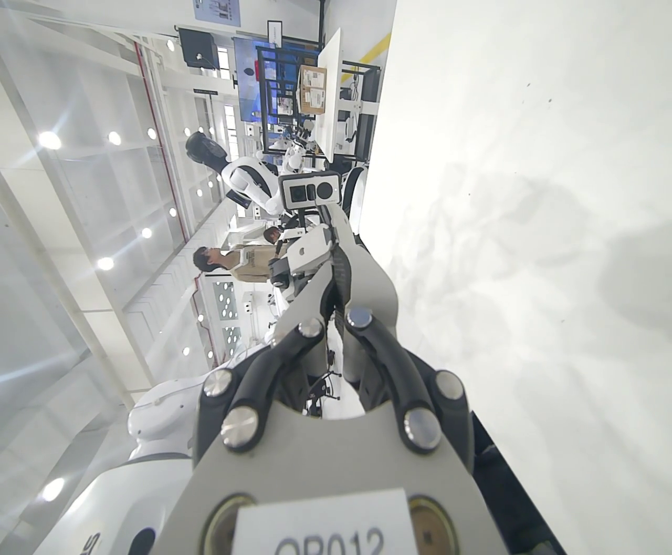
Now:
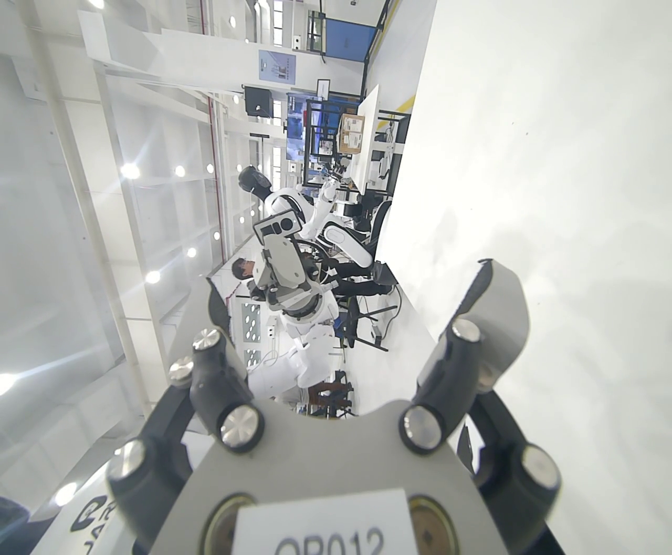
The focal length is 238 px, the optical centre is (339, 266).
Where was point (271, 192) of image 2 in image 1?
[227, 163]
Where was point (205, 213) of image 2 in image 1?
[155, 187]
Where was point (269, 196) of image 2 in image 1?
[225, 168]
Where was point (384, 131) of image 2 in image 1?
[348, 86]
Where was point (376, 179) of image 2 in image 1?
[343, 142]
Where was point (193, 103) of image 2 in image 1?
[116, 50]
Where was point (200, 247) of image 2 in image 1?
[156, 226]
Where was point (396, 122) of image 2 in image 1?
[360, 75]
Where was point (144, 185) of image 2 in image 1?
[71, 157]
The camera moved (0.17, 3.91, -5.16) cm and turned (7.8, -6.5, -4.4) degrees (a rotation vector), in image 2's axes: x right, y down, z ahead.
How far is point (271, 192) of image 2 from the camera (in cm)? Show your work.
Match in image 1: (227, 163)
Lens distortion: small
With the camera's turn undone = (227, 163) rotated by (-7.8, 6.5, 4.4) degrees = (269, 197)
Parallax in y = 197 - 192 = 5 px, too small to triangulate
Depth by eye ≈ 180.5 cm
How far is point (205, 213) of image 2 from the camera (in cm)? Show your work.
Match in image 1: (155, 187)
Lens distortion: small
With the camera's turn undone = (155, 187) rotated by (-7.8, 6.5, 4.4) degrees = (205, 215)
Parallax in y = 215 - 213 = 2 px, too small to triangulate
Depth by eye ≈ 585.0 cm
